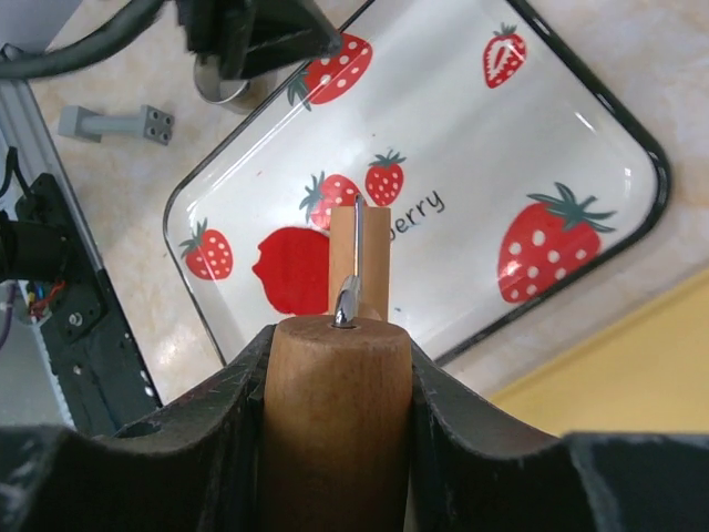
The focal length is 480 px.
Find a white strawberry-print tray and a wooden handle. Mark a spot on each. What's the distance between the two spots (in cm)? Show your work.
White strawberry-print tray: pixel (454, 119), depth ≈ 35.7 cm
Wooden handle: pixel (337, 387), depth ≈ 9.1 cm
Offset across the image ≈ 15.7 cm
Depth offset = 35.7 − 9.1 = 26.6 cm
Total distance = √(offset across the image² + depth offset²) = √(15.7² + 26.6²) = 30.9 cm
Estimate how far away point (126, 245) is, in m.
0.50
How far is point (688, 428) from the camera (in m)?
0.28
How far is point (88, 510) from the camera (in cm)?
3.1
